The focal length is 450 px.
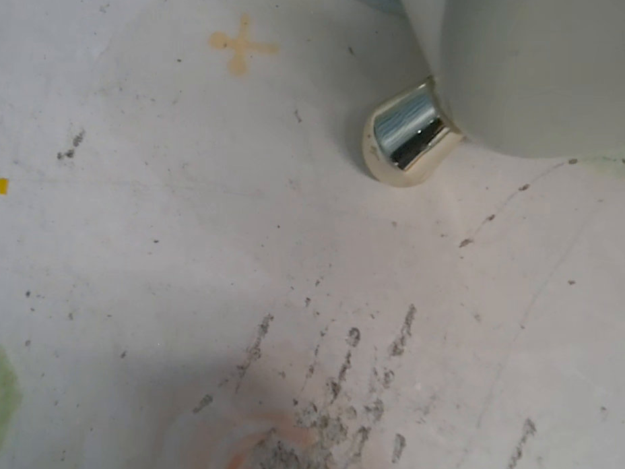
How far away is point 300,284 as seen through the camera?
0.136 metres

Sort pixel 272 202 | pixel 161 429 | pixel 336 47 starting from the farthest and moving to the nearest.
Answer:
pixel 336 47 > pixel 272 202 > pixel 161 429

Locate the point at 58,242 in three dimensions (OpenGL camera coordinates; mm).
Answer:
(-74, -2, -124)

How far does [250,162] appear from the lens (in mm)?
145

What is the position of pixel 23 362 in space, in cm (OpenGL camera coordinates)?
(-7.9, -3.2, -11.2)

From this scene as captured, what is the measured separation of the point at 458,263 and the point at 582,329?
0.043m

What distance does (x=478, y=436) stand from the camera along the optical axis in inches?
5.29

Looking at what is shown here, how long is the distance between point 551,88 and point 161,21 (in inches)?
4.81

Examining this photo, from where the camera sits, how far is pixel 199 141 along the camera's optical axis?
14.4 centimetres

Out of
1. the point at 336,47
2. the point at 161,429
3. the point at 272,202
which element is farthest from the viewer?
the point at 336,47

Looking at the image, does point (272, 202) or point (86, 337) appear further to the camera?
point (272, 202)

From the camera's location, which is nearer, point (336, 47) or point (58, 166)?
point (58, 166)

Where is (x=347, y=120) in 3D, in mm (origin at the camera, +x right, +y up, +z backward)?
(10, 34, -158)

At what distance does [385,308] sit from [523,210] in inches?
2.33

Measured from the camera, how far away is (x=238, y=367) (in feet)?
0.408

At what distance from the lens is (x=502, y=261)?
0.506 ft

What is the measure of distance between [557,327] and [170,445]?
0.403 ft

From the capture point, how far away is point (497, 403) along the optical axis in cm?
13.9

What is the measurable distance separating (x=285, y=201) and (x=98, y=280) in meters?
0.060

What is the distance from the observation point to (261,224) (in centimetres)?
13.9

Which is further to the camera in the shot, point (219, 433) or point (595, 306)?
point (595, 306)

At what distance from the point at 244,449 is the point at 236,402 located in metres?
0.012

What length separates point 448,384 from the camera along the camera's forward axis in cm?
13.7
